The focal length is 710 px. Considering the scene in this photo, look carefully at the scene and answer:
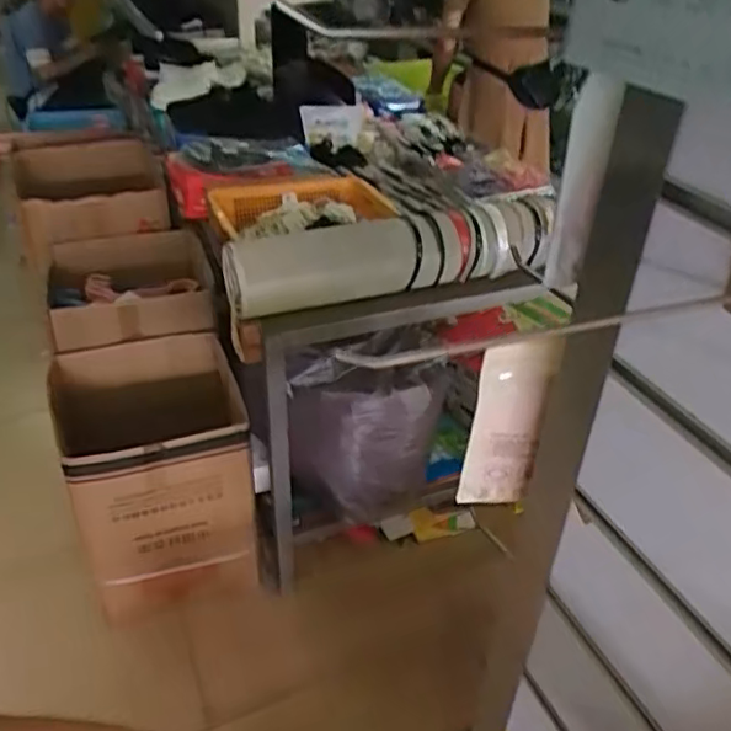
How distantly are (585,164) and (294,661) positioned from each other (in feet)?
5.463

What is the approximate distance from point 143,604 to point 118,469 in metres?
0.458

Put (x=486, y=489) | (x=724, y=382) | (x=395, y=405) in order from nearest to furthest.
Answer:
(x=724, y=382), (x=486, y=489), (x=395, y=405)

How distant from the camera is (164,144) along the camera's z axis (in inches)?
107.70

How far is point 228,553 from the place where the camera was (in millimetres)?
1664

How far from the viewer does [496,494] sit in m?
0.568

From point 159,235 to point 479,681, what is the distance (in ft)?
5.088

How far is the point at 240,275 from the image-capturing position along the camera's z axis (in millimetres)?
1353

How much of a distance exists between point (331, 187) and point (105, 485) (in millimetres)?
878

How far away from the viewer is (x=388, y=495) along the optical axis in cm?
168.3

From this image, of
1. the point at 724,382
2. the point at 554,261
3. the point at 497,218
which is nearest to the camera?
the point at 724,382

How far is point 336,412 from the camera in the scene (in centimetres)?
165.6

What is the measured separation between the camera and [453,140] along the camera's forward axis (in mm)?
2295

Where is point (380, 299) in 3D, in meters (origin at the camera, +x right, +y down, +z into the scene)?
(0.031, -0.133, 1.444)

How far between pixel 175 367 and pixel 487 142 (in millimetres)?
1373

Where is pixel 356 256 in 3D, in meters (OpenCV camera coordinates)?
(-0.018, -0.218, 1.427)

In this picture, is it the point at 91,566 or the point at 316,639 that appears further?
the point at 316,639

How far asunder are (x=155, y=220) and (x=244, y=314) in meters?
0.961

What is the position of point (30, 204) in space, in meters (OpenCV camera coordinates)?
(-0.986, -0.472, 2.097)

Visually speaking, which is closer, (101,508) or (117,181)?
(101,508)

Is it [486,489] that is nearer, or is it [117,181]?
[486,489]

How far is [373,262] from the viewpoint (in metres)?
1.424

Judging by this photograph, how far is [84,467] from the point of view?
1.418 meters
